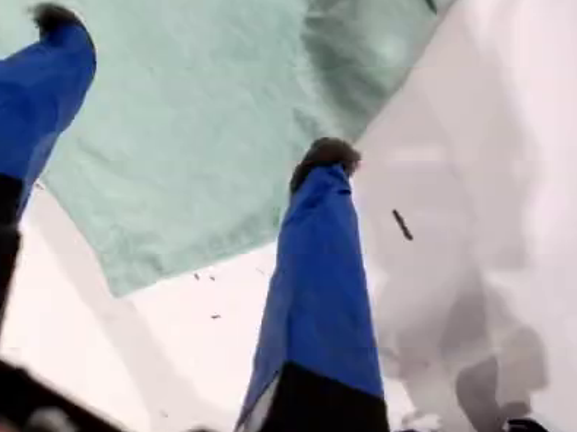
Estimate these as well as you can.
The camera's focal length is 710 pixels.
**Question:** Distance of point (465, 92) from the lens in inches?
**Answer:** 10.2 in

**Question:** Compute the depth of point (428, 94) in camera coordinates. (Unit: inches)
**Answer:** 10.4 in

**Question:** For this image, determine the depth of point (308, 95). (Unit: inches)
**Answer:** 11.1 in

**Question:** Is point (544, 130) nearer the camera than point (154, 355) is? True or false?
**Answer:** true

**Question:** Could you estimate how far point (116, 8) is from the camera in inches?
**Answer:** 11.3 in

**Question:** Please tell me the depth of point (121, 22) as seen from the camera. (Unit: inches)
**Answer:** 11.4 in

